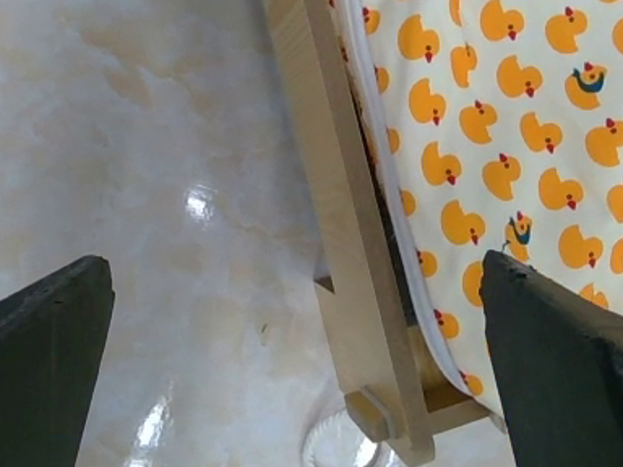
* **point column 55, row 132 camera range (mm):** 306
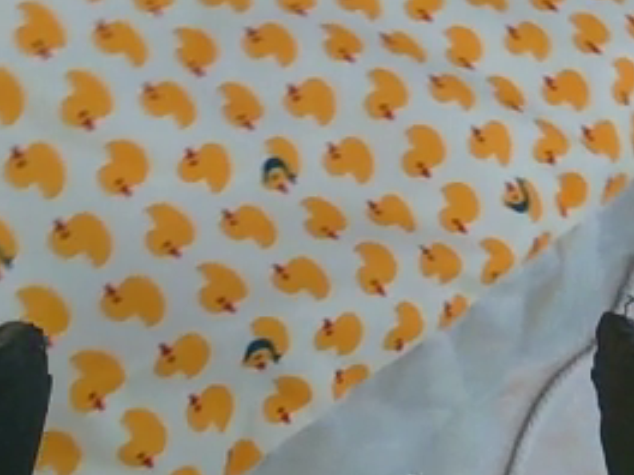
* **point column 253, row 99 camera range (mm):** 281
